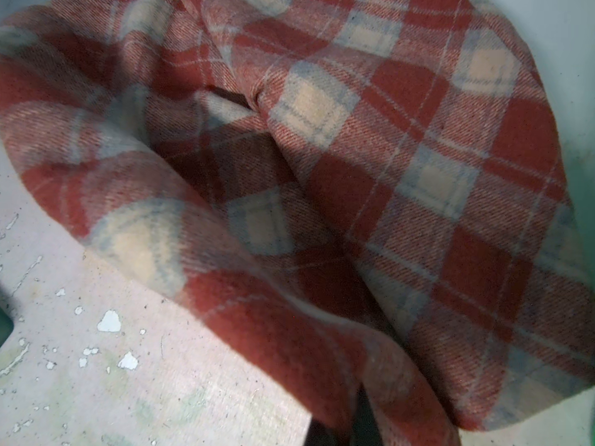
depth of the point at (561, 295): 14.1 cm.
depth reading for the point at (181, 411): 23.5 cm.
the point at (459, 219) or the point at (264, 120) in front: The point at (459, 219).
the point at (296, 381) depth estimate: 8.0 cm.
